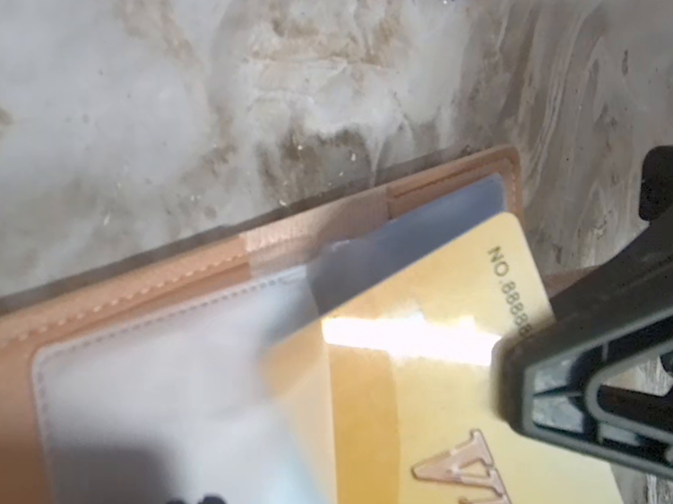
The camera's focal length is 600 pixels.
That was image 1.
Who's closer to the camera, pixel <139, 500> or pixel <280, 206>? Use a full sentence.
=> Of pixel <139, 500> and pixel <280, 206>, the lower depth value goes to pixel <139, 500>.
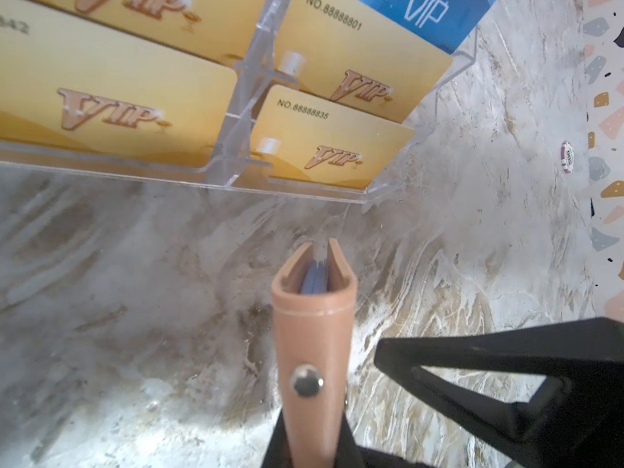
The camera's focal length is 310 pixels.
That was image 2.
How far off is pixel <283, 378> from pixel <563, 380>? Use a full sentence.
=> A string stretched from pixel <563, 380> to pixel <283, 378> would measure 99 mm.
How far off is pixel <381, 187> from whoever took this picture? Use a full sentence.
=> Pixel <381, 187> appears at a camera distance of 222 mm.
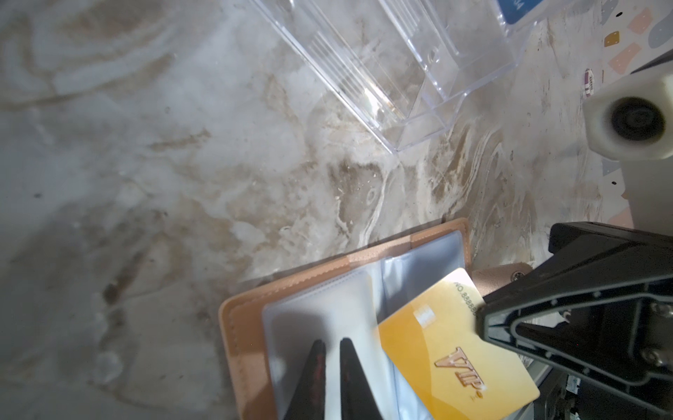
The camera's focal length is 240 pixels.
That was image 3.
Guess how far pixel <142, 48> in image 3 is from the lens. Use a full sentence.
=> The estimated depth of pixel <142, 48> in image 3 from the camera is 73 mm.
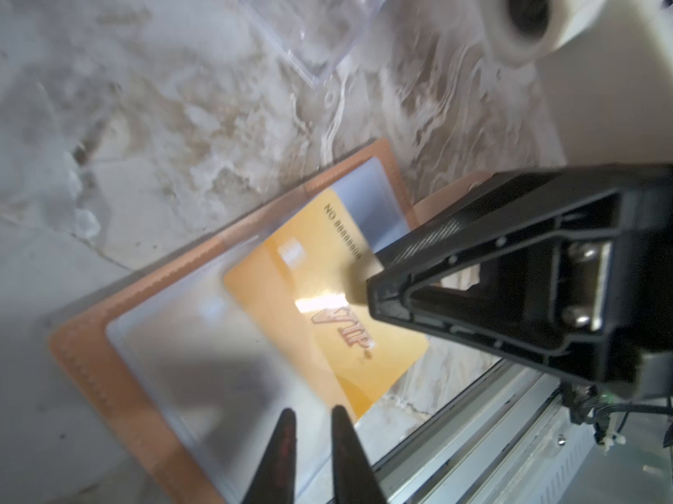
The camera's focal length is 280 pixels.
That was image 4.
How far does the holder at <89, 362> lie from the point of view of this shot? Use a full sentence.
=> Looking through the camera, the holder at <89, 362> is about 83 mm away.
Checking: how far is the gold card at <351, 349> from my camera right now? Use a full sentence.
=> The camera sees the gold card at <351, 349> at a depth of 127 mm.
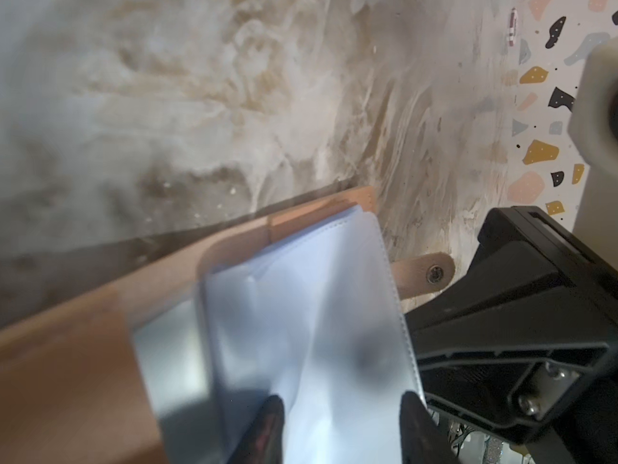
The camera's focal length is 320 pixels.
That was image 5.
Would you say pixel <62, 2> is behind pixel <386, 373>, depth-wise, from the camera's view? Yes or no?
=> No
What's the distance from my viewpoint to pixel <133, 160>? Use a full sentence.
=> Relative to the camera, pixel <133, 160> sits at a depth of 68 mm.
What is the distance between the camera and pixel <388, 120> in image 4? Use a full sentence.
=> Seen from the camera, pixel <388, 120> in image 4 lies at a depth of 169 mm.
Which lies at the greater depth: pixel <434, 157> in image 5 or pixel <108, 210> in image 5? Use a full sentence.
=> Measured from the camera, the farther of pixel <434, 157> in image 5 and pixel <108, 210> in image 5 is pixel <434, 157> in image 5.
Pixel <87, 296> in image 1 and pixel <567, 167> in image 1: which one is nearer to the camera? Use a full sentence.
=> The nearer to the camera, of pixel <87, 296> in image 1 and pixel <567, 167> in image 1, is pixel <87, 296> in image 1.
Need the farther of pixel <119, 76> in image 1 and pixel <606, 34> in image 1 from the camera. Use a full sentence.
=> Between pixel <119, 76> in image 1 and pixel <606, 34> in image 1, the more distant from the lens is pixel <606, 34> in image 1.
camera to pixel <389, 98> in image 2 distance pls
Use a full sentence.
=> Along the camera's viewing axis, pixel <389, 98> in image 2 is 156 mm out.
